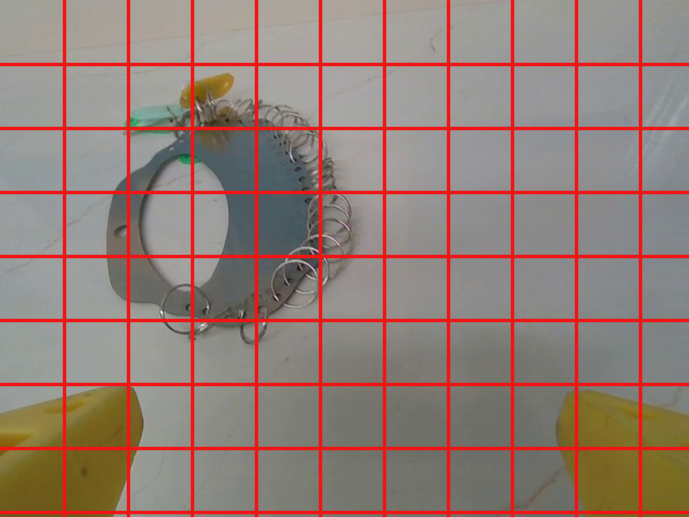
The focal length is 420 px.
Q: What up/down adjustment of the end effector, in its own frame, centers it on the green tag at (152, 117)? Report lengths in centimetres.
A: 2.5 cm up
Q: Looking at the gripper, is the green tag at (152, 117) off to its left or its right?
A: Left
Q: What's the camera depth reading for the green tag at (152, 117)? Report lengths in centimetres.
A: 31.2 cm
